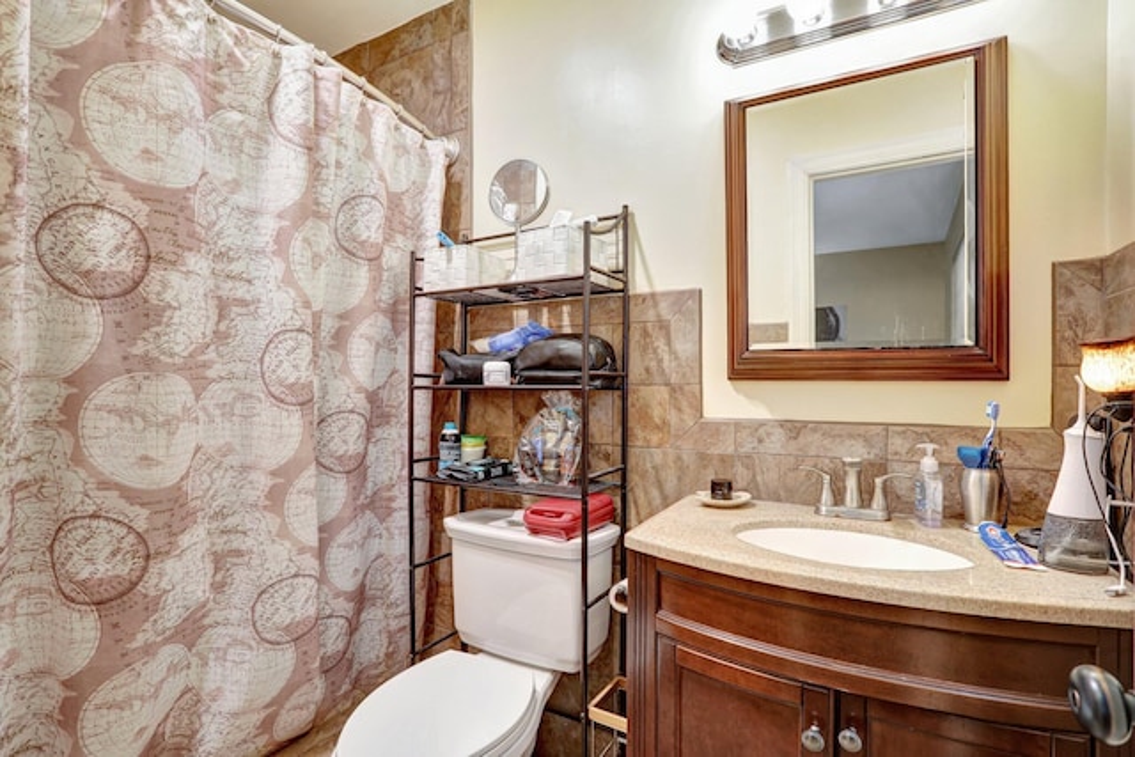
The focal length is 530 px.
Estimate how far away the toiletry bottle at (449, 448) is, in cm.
164.5
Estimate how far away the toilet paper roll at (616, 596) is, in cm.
136.3
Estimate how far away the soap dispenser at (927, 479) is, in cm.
113.8
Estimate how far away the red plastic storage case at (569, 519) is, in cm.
140.4
